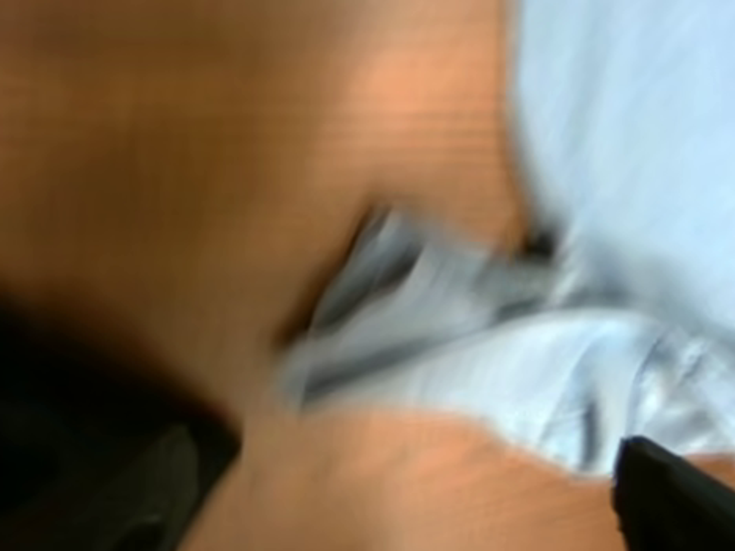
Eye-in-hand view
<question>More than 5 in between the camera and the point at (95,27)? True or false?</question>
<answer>True</answer>
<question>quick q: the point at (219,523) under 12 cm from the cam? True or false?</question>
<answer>False</answer>
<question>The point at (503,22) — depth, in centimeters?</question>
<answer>16.5 cm</answer>
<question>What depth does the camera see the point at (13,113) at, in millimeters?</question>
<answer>164 mm</answer>
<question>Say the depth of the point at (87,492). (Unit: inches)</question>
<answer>2.8 in</answer>
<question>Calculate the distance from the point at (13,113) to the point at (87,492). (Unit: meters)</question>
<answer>0.142 m</answer>
